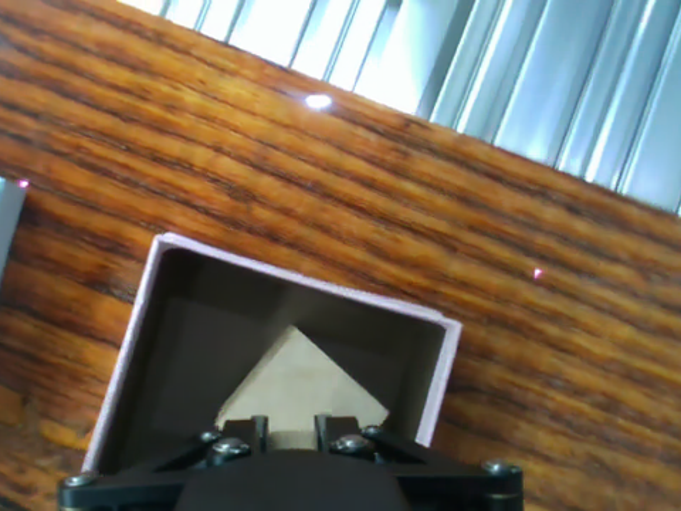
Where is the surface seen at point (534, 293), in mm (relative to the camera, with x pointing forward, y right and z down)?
(377, 111, 22)

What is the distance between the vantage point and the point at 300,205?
0.366 metres

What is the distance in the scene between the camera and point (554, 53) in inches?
15.20

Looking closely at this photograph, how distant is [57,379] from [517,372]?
0.850 ft

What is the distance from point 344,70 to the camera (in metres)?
0.373

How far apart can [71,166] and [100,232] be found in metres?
0.040

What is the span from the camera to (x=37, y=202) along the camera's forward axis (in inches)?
13.83

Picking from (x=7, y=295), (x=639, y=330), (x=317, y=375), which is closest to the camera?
(x=317, y=375)

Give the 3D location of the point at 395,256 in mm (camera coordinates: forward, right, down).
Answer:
(370, 31, 0)

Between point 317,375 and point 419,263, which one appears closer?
point 317,375

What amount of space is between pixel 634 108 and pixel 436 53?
12.1 centimetres

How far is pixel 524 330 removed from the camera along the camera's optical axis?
1.233 ft

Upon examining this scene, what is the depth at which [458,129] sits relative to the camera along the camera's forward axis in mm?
378

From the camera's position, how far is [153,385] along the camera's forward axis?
349 mm

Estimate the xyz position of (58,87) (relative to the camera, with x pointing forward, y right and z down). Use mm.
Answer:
(355, -159, -95)

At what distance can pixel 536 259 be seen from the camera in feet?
1.241

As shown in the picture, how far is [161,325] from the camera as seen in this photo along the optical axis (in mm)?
350

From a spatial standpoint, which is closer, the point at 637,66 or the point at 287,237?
the point at 287,237

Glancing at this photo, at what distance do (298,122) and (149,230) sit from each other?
0.105m

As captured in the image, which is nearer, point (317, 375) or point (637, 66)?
point (317, 375)

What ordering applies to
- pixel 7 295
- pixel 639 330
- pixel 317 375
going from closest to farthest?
pixel 317 375 → pixel 7 295 → pixel 639 330

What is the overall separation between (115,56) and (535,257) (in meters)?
0.267

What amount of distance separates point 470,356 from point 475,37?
0.610 feet
